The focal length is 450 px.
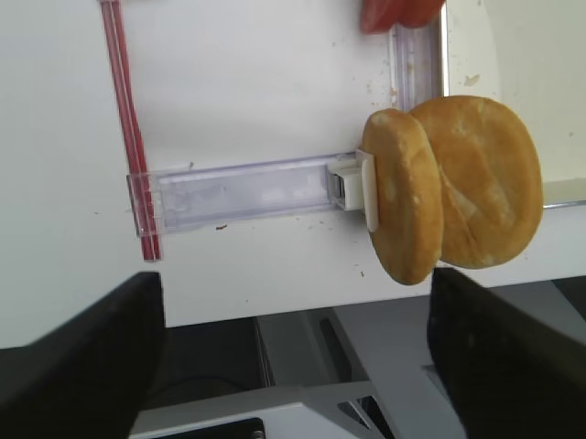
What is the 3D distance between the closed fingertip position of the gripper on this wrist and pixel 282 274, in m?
0.177

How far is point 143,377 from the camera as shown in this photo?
99 millimetres

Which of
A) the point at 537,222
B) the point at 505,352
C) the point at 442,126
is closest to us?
the point at 505,352

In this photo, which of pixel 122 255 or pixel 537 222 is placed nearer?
pixel 537 222

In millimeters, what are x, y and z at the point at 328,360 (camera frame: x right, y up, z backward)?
(52, -246, -681)

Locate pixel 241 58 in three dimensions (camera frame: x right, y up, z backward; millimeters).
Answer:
(-31, 83, -267)

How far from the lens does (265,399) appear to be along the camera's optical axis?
0.297 metres

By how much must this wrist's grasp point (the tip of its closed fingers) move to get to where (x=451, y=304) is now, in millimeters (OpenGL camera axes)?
(33, 5, 23)

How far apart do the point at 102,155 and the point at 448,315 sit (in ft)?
0.759

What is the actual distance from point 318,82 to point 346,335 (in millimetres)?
414

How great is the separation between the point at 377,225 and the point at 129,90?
163 mm

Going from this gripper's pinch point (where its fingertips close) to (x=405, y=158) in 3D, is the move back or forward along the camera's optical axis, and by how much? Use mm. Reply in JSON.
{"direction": "forward", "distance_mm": 78}

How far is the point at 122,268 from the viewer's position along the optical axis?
0.285 m

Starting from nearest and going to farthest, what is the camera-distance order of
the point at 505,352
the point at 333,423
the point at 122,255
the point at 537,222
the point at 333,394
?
the point at 505,352 → the point at 537,222 → the point at 122,255 → the point at 333,423 → the point at 333,394

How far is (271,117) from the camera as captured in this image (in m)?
0.275

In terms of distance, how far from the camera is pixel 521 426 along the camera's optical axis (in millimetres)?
71

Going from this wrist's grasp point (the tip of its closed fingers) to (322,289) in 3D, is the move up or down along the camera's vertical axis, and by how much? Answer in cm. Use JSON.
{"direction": "down", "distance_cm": 3.3}

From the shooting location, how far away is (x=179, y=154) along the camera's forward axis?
27.4cm

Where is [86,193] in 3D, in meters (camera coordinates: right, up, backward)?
(-0.125, 0.003, -0.273)

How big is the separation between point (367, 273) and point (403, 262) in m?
0.089

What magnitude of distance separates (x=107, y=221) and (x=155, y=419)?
0.429 feet

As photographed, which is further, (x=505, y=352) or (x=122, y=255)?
(x=122, y=255)

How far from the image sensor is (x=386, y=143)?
215mm

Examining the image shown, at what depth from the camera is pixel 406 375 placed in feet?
1.737

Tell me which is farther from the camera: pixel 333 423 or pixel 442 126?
pixel 333 423

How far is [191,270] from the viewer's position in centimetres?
29.0

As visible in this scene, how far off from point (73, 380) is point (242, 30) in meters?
0.231
